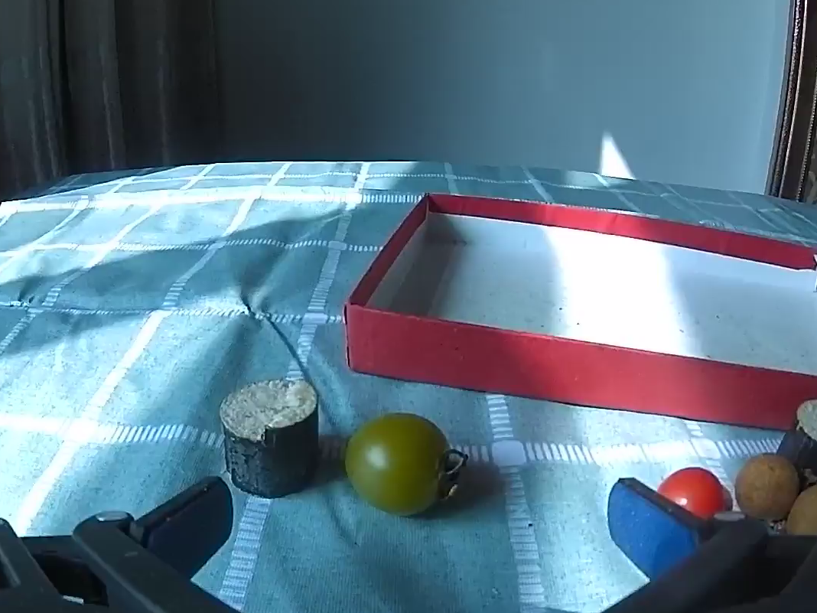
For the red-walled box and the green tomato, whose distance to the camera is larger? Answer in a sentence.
Between the red-walled box and the green tomato, the more distant from the lens is the red-walled box.
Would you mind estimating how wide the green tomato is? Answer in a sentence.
A grasp on the green tomato requires a jaw opening of about 34 mm.
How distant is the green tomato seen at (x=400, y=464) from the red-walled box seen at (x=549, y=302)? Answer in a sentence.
The distance of the red-walled box seen at (x=549, y=302) from the green tomato seen at (x=400, y=464) is about 181 mm.
